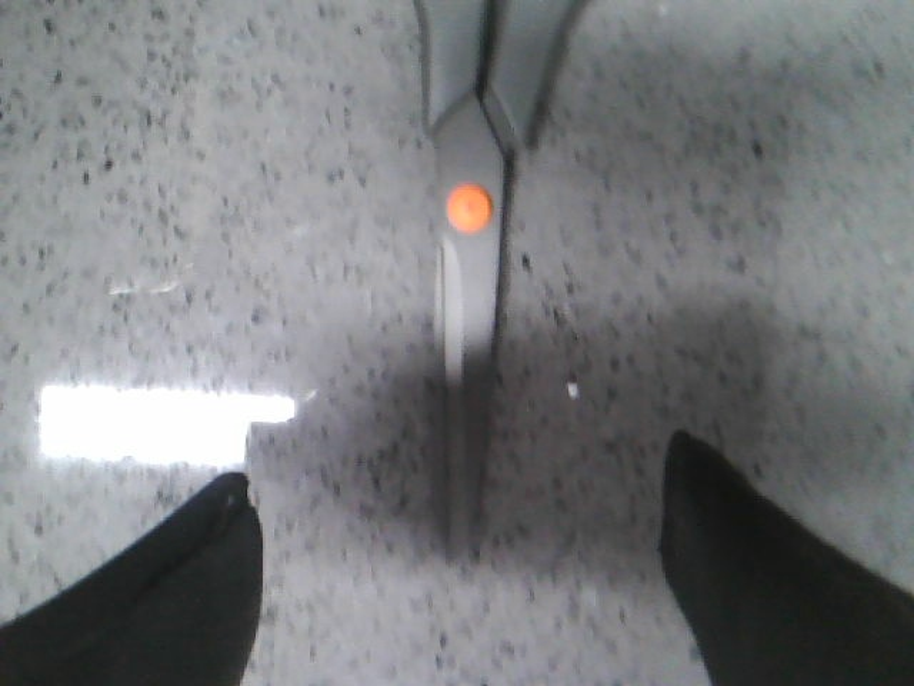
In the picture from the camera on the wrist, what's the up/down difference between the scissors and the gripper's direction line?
Go 2.9 inches up.

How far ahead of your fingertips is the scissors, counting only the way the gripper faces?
About 2.9 inches.

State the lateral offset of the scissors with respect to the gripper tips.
Looks like 0.2 inches right.

